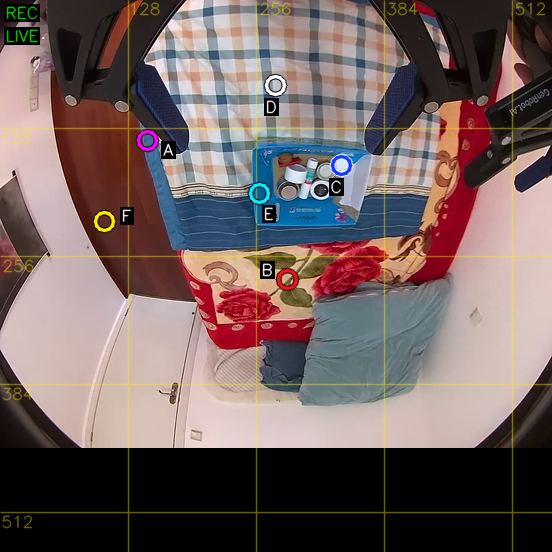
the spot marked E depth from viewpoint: 628 millimeters
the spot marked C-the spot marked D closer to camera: The spot marked D
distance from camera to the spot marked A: 542 millimeters
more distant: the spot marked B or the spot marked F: The spot marked F
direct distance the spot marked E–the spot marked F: 1528 millimeters
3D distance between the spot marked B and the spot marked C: 588 millimeters
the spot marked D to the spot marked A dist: 419 millimeters
